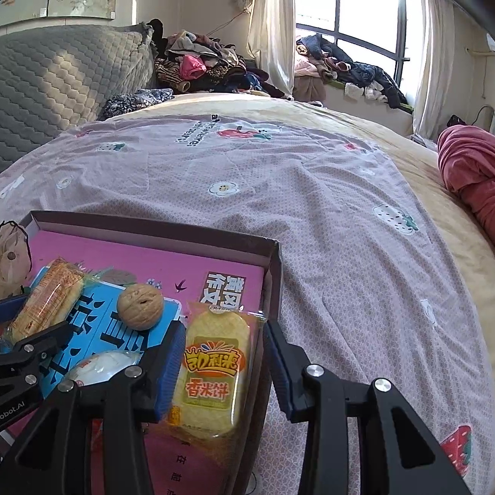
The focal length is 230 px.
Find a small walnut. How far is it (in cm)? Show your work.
Pixel: (140, 305)
Endpoints: (124, 289), (157, 322)
Size in the image = sqrt((157 - 124)**2 + (322 - 289)**2) = 47 px
True size ~ 3.2 cm
Depth = focal length * true size / size in the image = 230 * 3.2 / 47 = 15.7 cm
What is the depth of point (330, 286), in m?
0.186
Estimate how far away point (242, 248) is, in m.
0.194
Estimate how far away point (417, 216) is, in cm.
26.7
